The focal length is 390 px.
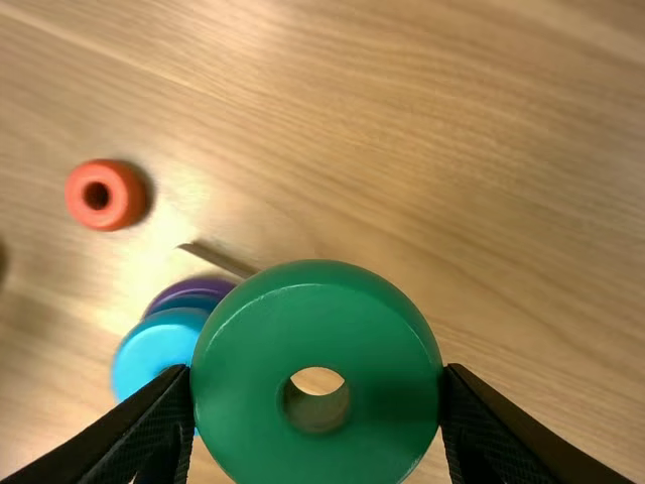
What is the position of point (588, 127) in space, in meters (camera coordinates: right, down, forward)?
(0.163, -0.070, 0.232)

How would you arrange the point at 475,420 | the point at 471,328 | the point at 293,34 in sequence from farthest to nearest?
1. the point at 471,328
2. the point at 293,34
3. the point at 475,420

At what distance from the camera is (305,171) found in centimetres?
24.2

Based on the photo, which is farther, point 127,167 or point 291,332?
point 127,167

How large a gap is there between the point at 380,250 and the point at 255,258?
79 mm

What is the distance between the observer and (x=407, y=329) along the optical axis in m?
0.081

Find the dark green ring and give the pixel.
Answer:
[317,304]

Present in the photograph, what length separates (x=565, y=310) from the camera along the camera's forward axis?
250 mm

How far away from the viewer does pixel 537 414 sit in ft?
0.854

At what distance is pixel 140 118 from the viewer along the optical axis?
240mm

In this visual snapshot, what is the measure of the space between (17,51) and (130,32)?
0.235 ft

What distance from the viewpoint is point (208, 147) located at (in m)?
0.241

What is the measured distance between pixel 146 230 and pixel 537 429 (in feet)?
0.790

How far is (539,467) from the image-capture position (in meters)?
0.055

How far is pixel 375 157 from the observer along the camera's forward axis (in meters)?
0.239

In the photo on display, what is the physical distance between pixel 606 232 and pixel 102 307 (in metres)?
0.328

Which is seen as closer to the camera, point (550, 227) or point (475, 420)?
point (475, 420)

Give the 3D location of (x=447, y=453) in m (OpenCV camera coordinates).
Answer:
(0.031, 0.049, 0.090)
